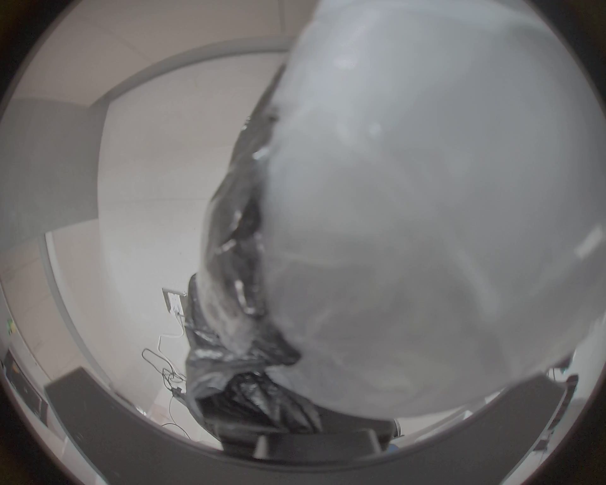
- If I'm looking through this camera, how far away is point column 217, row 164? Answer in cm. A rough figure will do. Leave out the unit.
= 39
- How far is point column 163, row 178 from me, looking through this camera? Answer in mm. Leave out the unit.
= 384
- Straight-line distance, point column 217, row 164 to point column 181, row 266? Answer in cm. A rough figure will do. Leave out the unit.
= 34
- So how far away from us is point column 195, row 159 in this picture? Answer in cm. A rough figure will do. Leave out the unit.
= 38
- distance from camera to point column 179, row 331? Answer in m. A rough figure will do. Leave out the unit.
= 0.53
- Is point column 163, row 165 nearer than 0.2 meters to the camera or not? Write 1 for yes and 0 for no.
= 0
